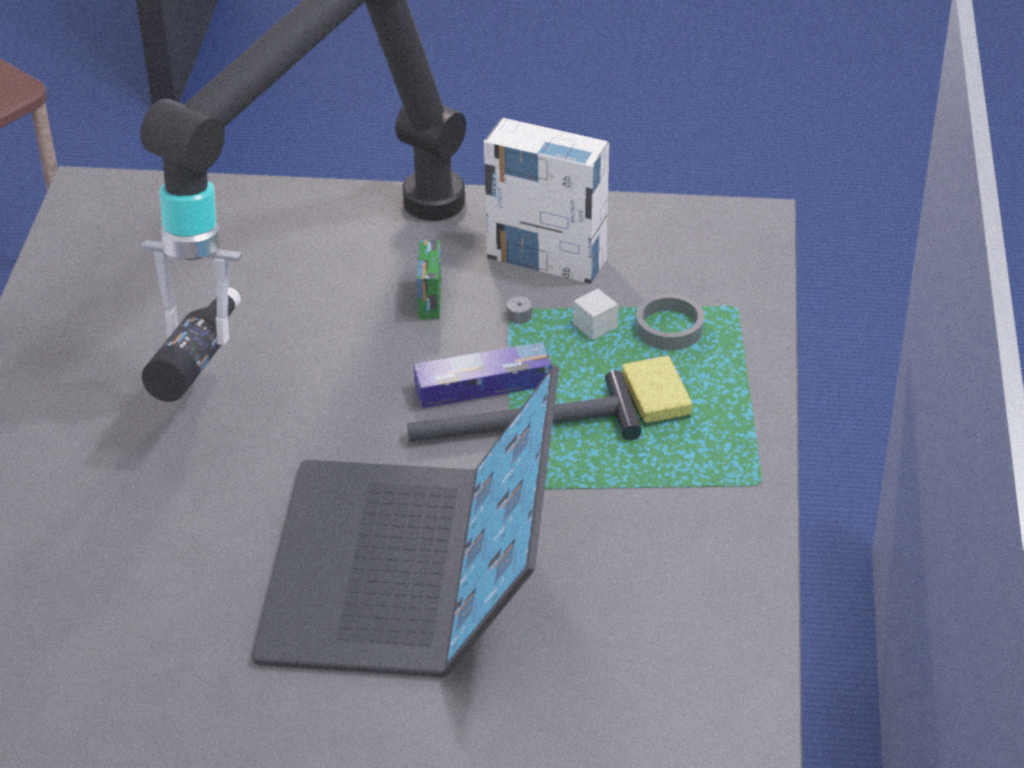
| the block at pixel <595, 314> depth value (m) | 2.82 |
| the gear at pixel <519, 310> or pixel <295, 612> farther away | gear at pixel <519, 310> |
| real distance pixel <435, 533> to the block at pixel <595, 314> (m) | 0.43 |
| true distance the bottle at pixel <185, 352> to the gear at pixel <519, 310> (m) | 0.49 |
